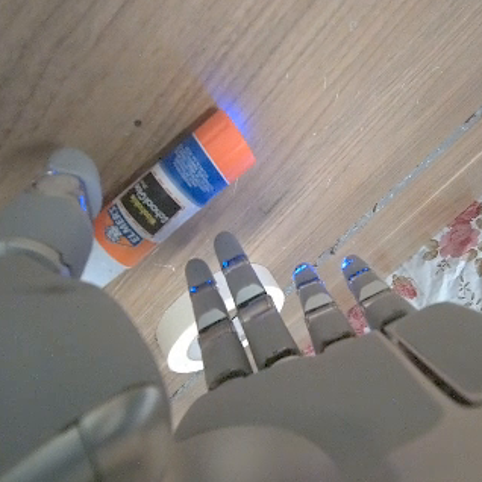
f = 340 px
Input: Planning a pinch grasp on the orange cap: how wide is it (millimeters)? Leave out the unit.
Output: 17
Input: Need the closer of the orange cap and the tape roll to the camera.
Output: orange cap
